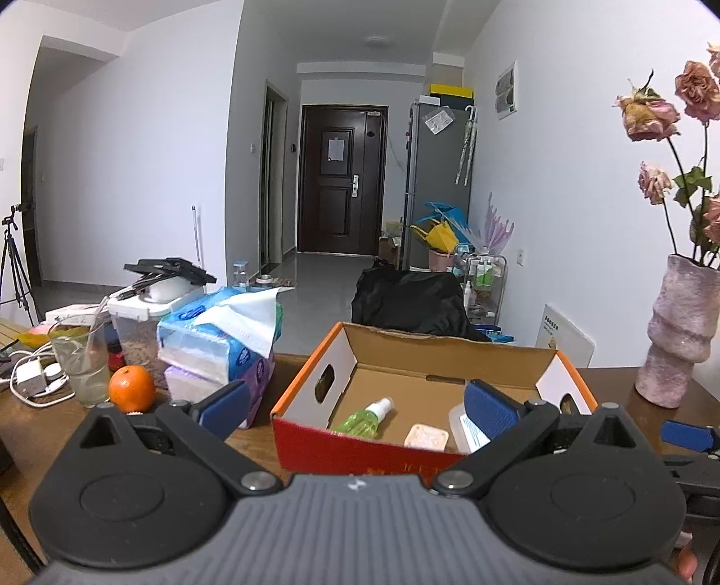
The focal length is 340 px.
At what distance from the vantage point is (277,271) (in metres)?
3.726

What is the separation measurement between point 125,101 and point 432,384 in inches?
132.04

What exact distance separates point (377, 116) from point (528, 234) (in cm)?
339.1

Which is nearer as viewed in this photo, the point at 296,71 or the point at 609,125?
the point at 609,125

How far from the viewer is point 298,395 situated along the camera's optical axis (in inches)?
12.80

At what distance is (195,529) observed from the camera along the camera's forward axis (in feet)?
0.136

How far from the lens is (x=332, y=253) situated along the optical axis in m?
4.758

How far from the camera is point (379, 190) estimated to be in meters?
4.482

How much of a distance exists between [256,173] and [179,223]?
991mm

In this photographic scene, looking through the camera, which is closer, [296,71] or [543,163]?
[543,163]

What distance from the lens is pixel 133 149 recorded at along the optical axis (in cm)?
225.3

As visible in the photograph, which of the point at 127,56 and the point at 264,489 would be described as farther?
the point at 127,56

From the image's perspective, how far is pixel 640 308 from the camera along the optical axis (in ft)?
2.410

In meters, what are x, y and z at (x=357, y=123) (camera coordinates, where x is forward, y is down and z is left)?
(4.178, -2.418, 0.014)

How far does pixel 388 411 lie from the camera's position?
0.380 metres

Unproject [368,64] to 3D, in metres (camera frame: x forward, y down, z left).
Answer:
(3.638, -3.086, -0.140)

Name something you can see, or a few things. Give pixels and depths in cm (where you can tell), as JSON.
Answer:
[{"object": "green spray bottle", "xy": [365, 416], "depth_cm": 35.4}, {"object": "glass", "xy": [81, 360]}, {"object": "open cardboard box", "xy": [306, 423]}, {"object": "clear white-labelled container", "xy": [463, 427]}]

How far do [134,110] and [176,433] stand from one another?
10.834 feet
